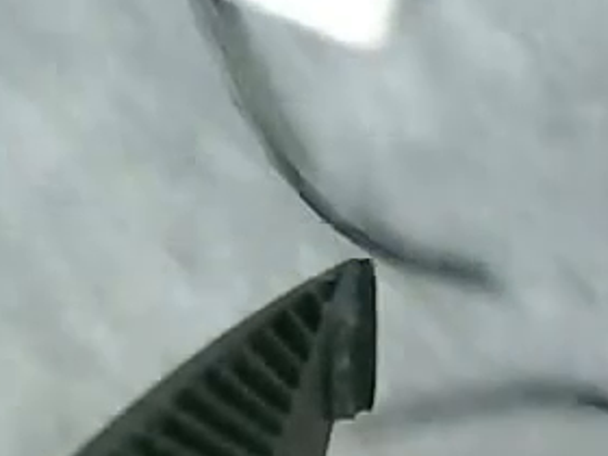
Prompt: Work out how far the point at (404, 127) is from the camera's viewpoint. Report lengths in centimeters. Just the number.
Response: 21.5

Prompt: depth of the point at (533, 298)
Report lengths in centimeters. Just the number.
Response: 22.4

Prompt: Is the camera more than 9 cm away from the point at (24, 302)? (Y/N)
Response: Y

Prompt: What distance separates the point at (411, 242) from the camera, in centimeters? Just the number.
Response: 22.2

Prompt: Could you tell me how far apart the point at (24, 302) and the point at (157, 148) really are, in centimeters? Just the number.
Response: 4.4

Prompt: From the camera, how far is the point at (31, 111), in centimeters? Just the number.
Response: 21.7

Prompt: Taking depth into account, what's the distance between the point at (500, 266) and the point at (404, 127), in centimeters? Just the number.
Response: 3.9

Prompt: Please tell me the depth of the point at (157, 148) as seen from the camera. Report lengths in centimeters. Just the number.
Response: 21.8

